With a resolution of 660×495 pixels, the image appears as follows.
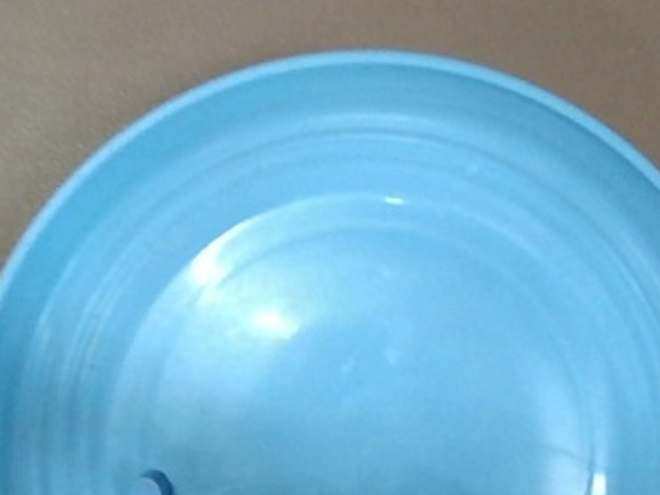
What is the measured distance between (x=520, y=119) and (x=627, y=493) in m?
0.10

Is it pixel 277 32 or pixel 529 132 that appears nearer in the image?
pixel 529 132

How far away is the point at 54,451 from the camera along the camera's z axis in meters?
0.22

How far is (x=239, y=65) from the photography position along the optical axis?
9.59 inches

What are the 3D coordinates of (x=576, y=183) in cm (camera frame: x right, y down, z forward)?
(6.3, -1.6, 22.3)

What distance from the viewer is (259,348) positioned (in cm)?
22.9

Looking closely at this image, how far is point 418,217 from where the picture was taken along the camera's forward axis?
0.23 metres

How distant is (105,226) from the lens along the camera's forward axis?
22.1cm

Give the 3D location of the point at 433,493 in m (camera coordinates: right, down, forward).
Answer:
(0.028, 0.066, 0.224)

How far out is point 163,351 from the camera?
0.747 ft

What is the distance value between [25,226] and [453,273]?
0.384 ft

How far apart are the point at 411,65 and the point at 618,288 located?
7.8 cm

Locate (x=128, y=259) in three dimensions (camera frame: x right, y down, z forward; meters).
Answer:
(-0.052, 0.004, 0.224)

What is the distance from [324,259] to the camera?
0.760 ft

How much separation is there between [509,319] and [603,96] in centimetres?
6.8

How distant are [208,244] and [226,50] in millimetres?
55

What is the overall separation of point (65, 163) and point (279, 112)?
0.06 m

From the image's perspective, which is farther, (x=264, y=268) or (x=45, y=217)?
(x=264, y=268)

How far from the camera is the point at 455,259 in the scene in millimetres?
231

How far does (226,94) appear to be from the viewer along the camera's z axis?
22.0cm
